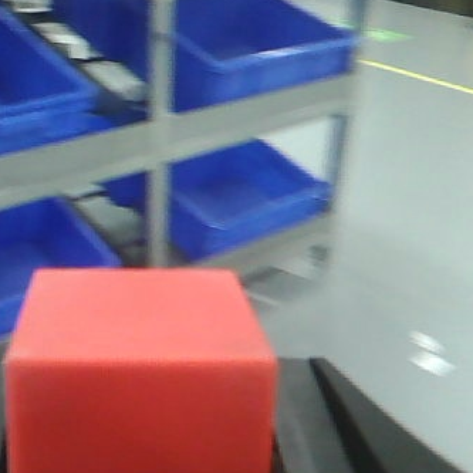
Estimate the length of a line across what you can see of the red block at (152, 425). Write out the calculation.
Physical size ~ 3.3 cm
Endpoints: (7, 425), (272, 425)
Size in the image = 272 - 7 = 265 px
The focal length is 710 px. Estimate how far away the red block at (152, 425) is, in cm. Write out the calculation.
Distance from the camera = focal length * physical size / size in the image = 710 * 3.3 / 265 = 8.8 cm
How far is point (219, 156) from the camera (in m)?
2.029
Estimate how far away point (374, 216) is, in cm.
230.4
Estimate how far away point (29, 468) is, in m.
0.088
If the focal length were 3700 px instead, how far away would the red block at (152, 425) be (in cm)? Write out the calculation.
Distance from the camera = focal length * physical size / size in the image = 3700 * 3.3 / 265 = 46.1 cm
